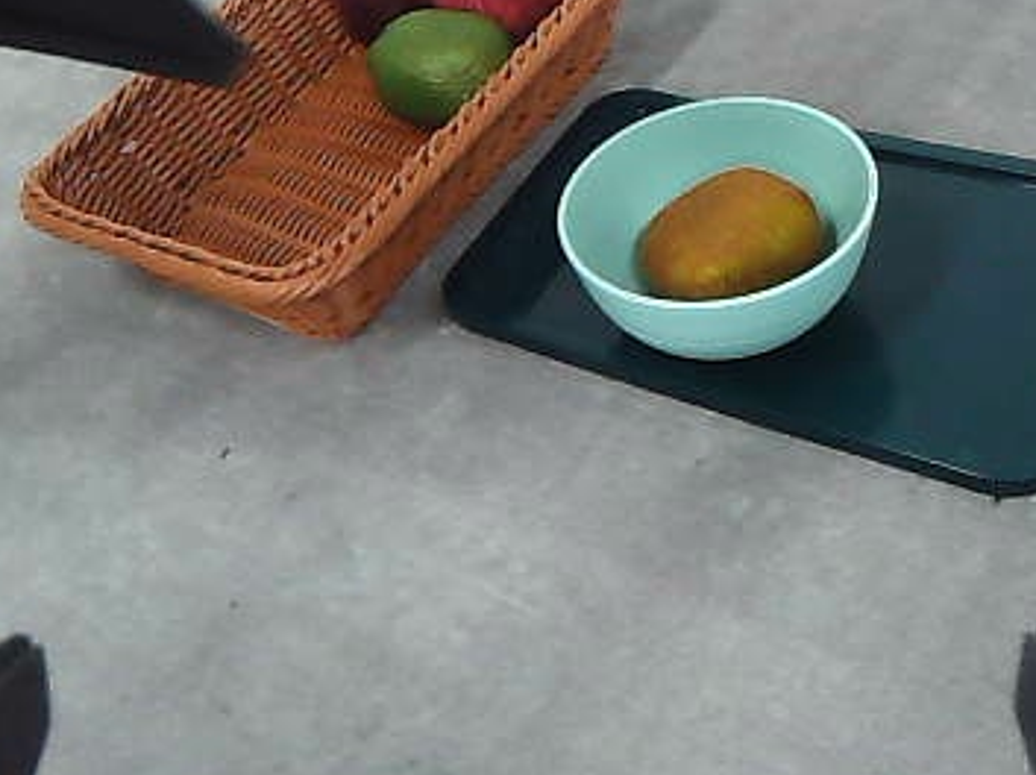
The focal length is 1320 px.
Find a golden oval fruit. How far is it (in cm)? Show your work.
Position in the image: (735, 233)
Edge pixels: (643, 281), (811, 197)
Size in pixels = sqrt((811 - 643)^2 + (281 - 197)^2) = 188 px
Real size: about 7.2 cm
Depth = focal length * real size / size in pixels = 1320 * 7.2 / 188 = 50.6 cm
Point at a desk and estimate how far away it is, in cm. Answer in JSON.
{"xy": [538, 659], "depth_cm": 44.6}
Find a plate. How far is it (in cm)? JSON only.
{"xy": [978, 318], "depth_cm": 50.0}
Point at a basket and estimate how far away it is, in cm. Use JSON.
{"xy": [318, 142], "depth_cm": 66.4}
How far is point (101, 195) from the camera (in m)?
0.63
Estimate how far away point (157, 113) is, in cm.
64.0
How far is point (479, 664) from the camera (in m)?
0.45
